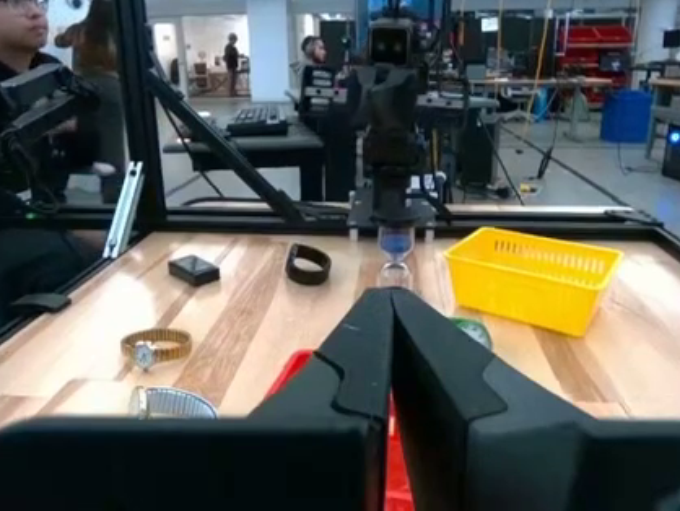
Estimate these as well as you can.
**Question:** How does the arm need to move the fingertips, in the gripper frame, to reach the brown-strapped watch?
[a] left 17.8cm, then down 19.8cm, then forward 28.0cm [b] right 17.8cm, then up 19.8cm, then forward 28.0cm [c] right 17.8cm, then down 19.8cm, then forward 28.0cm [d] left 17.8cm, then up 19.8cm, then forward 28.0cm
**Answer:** [a] left 17.8cm, then down 19.8cm, then forward 28.0cm

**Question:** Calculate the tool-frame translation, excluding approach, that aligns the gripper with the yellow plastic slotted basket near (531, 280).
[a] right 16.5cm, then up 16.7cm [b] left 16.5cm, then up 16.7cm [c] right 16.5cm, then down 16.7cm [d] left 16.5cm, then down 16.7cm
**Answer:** [c] right 16.5cm, then down 16.7cm

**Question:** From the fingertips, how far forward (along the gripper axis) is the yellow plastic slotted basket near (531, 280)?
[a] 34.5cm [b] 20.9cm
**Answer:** [a] 34.5cm

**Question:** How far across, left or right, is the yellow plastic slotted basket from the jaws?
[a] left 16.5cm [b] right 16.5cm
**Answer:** [b] right 16.5cm

